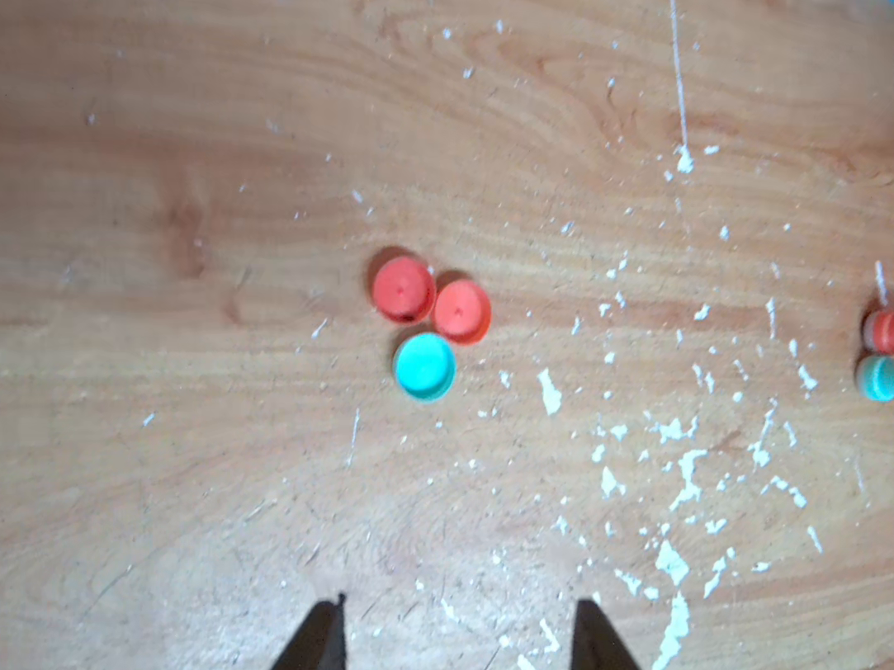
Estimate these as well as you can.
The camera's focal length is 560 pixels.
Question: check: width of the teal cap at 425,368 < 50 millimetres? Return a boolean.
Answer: True

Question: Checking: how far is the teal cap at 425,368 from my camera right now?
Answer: Approx. 234 millimetres.

